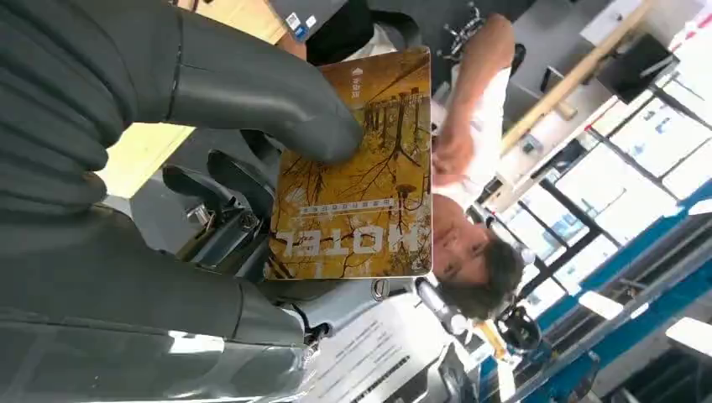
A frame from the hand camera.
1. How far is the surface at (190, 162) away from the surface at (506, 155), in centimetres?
~212.3 cm
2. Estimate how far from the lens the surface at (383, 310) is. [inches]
Looks like 286.2 in.
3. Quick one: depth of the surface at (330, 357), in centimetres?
749.3 cm.
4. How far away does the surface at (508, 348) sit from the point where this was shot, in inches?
Maybe 73.7 in.
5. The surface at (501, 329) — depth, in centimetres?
I'd say 192.4 cm.
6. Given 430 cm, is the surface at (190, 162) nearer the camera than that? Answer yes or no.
Yes.
